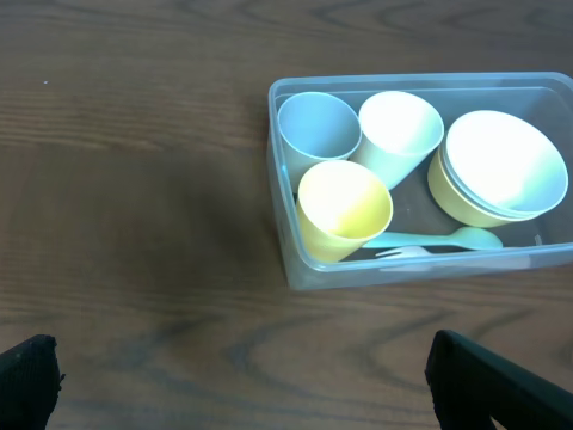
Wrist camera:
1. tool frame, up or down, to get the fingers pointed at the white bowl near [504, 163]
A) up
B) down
B
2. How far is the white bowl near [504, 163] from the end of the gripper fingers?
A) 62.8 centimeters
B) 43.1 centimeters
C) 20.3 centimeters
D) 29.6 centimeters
B
